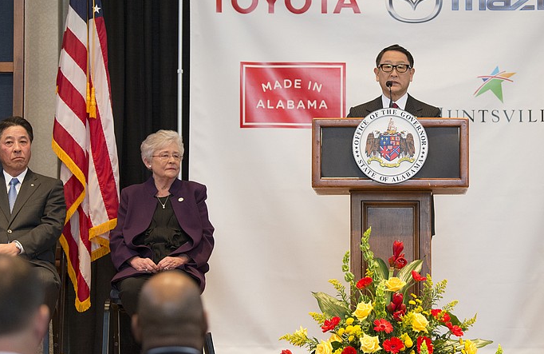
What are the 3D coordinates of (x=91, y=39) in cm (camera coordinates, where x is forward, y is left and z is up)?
(1004, 108, 82)

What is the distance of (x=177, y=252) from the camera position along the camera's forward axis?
8.93 m

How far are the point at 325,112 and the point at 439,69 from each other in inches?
29.6

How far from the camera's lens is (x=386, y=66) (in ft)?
30.1

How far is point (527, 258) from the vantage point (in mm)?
10225

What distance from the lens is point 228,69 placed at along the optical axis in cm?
1031

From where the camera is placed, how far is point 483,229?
1026cm

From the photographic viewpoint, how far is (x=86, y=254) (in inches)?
383

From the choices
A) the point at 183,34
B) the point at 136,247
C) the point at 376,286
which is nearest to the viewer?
the point at 376,286

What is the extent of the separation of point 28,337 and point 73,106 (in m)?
7.01

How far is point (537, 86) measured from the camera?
10.3 meters

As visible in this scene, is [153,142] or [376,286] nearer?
[376,286]

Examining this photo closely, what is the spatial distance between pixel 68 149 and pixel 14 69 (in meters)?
0.56

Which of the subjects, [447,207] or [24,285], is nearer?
[24,285]

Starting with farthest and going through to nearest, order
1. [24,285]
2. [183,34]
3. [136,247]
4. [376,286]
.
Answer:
[183,34]
[136,247]
[376,286]
[24,285]

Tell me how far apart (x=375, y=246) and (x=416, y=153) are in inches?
17.9

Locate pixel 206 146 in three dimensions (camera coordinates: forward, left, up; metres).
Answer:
(10.27, 0.40, 0.19)

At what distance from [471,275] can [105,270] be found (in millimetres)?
2233

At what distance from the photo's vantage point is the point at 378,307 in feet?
18.7

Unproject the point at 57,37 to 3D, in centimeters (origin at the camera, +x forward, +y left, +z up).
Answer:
(1046, 133, 87)

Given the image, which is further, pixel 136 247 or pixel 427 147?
pixel 136 247

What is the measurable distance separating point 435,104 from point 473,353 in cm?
460

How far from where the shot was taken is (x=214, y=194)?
1026 centimetres
